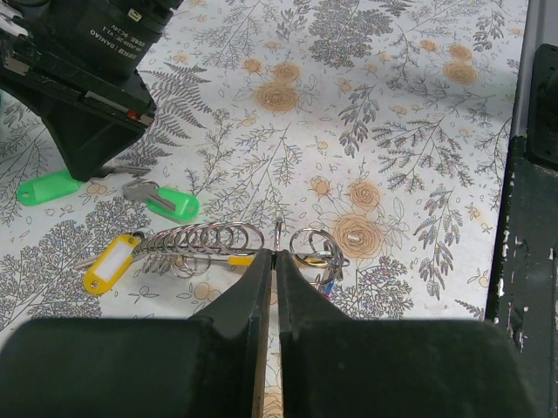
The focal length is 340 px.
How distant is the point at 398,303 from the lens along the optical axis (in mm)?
248

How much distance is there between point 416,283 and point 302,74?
9.73 inches

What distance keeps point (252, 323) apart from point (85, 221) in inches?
9.63

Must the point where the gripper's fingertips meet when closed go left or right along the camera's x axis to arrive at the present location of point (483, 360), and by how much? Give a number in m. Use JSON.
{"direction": "right", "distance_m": 0.023}

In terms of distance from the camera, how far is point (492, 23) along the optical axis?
0.444 meters

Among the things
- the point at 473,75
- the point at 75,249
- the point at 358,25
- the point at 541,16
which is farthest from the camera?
the point at 541,16

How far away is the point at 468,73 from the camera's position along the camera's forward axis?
15.29 inches

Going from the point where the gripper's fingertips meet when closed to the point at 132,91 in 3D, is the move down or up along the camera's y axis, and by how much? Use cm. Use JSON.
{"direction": "up", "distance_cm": 9.8}

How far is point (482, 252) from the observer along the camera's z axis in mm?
273

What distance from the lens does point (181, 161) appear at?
11.83 inches

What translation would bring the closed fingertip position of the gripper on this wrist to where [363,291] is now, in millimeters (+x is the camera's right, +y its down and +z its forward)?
(65, 39, 102)

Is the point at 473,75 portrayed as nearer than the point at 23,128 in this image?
No

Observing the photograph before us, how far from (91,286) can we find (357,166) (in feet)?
0.773

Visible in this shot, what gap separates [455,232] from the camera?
0.281 metres

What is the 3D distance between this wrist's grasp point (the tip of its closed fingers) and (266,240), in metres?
0.118

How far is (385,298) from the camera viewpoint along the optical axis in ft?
0.818

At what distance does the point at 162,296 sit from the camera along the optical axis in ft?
0.789

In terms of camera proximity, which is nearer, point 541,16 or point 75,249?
point 75,249

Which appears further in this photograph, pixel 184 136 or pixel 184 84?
pixel 184 84

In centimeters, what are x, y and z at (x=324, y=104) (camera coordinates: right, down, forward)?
(4.5, -11.3, 34.8)

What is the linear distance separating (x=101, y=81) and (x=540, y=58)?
468mm

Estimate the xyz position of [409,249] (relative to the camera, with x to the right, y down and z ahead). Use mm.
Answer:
(103, 29, 271)

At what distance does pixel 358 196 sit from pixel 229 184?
0.366 ft

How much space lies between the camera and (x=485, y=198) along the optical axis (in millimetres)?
300

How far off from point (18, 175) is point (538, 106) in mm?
503

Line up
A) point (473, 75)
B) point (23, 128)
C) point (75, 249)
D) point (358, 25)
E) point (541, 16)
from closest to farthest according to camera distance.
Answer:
point (75, 249) → point (23, 128) → point (473, 75) → point (358, 25) → point (541, 16)

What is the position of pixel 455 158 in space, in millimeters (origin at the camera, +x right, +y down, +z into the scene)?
(167, -53, 322)
